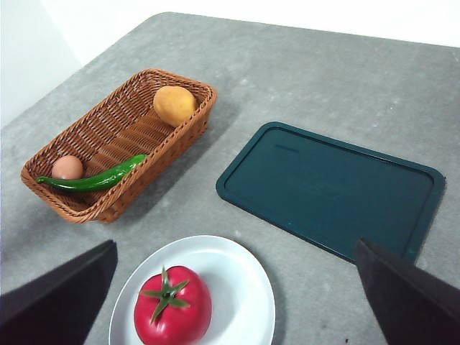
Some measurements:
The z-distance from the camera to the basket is 58.6 cm.
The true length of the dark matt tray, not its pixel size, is 26.6 cm.
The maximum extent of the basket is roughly 28.6 cm.
